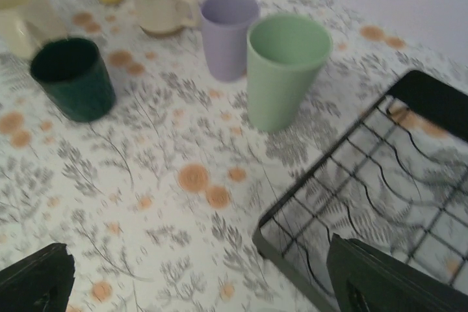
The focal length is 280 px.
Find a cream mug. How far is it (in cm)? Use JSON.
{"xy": [26, 22], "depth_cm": 42.4}
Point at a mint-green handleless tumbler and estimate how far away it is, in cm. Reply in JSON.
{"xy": [290, 43], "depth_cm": 33.0}
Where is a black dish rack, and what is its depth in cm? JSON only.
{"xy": [374, 214], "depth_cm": 32.2}
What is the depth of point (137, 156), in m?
0.37
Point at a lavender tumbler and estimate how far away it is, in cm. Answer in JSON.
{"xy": [229, 15], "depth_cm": 39.6}
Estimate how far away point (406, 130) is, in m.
0.37
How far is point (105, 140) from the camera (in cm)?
38.9
